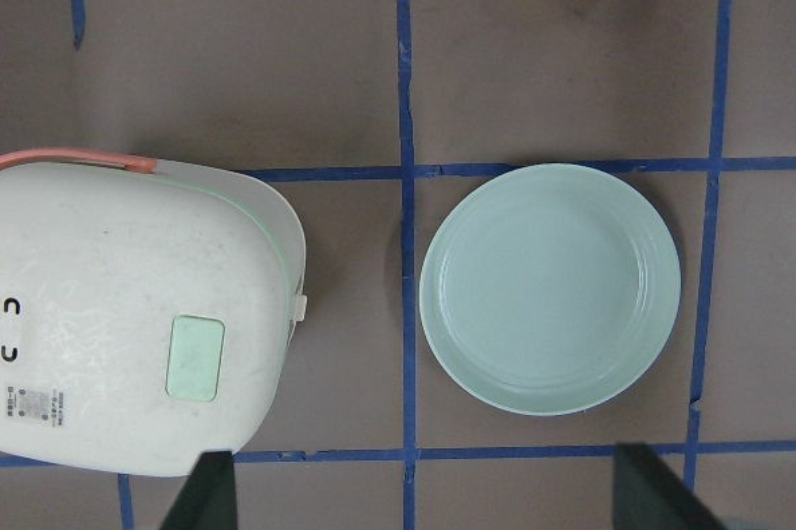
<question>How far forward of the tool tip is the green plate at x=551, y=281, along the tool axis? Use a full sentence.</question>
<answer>The forward offset of the green plate from the gripper's fingertips along the gripper's axis is 33.0 cm.</answer>
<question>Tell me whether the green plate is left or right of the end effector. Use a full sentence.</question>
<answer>The side of the gripper that the green plate is on is the right.</answer>
